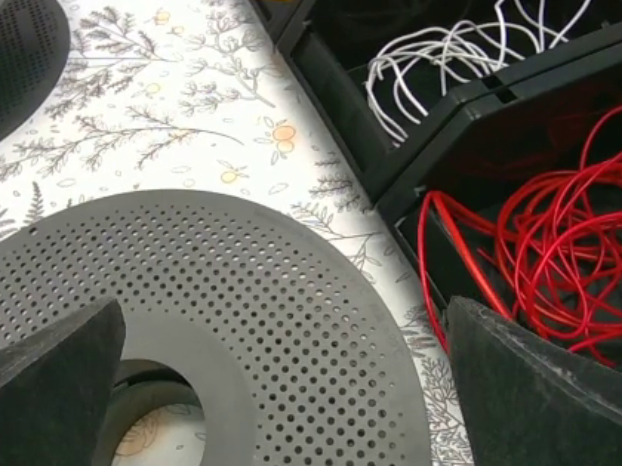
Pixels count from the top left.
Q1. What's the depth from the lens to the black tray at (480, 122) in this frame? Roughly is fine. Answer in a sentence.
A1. I'd say 23cm.

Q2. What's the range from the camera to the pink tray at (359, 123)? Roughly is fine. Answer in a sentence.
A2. This image doesn't seem to have a pink tray in it.

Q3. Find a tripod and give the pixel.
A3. I don't see a tripod.

